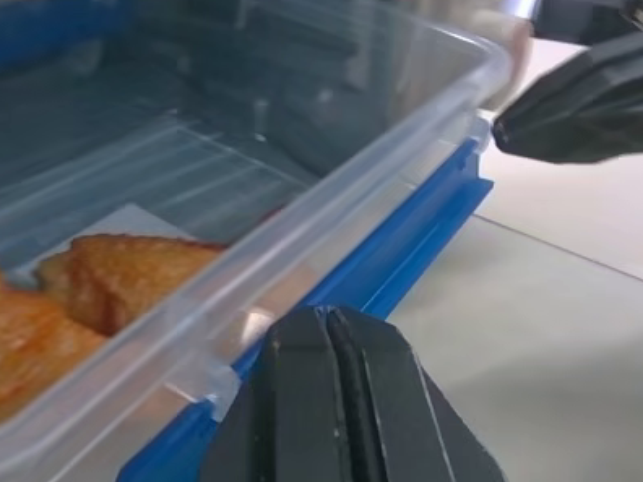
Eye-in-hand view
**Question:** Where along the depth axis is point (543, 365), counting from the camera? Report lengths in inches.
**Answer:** 9.3 inches

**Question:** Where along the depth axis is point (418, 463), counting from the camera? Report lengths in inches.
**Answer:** 2.4 inches

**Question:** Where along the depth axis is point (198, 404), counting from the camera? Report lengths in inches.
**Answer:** 5.0 inches

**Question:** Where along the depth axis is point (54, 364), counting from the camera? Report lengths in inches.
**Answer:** 6.8 inches

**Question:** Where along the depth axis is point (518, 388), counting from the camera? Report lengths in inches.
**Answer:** 8.9 inches

